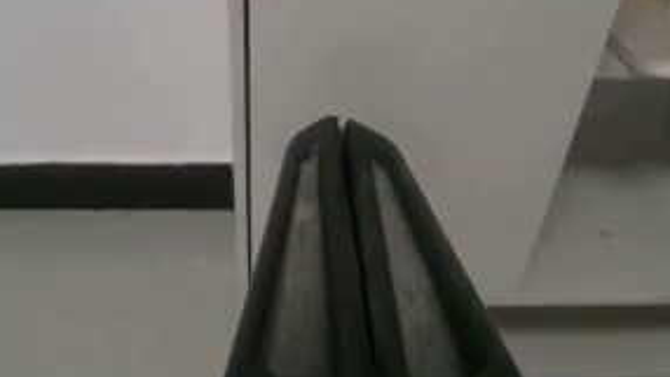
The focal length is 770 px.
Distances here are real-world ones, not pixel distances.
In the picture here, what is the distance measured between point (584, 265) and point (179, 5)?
457 millimetres

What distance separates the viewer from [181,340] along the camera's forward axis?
2.621ft

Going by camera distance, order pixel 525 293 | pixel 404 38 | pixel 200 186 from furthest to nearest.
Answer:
pixel 200 186 > pixel 525 293 > pixel 404 38

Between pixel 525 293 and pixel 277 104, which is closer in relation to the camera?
pixel 277 104

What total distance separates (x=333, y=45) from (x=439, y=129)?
107mm

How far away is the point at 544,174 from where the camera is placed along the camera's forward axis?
58.8 cm

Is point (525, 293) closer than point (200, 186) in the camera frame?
Yes

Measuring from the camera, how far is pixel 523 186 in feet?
1.952

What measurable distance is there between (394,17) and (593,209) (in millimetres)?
396

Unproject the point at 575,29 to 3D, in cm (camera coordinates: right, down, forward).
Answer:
(15.0, -10.1, 50.0)

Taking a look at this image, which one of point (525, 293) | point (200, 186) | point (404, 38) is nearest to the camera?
point (404, 38)

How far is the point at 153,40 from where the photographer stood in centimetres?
77.3

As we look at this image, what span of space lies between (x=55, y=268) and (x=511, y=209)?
512mm

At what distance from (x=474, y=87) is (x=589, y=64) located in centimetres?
7.6

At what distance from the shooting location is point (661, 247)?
75.8 centimetres

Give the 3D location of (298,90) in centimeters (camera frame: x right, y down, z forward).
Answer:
(-2.5, -6.4, 50.3)

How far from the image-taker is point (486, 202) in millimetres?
602

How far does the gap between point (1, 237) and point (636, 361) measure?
70.1 centimetres

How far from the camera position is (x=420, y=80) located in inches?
20.21

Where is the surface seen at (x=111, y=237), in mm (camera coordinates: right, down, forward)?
(-261, 56, 883)

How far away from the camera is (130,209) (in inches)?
35.99

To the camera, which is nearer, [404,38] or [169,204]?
[404,38]

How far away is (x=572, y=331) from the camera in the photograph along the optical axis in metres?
0.818
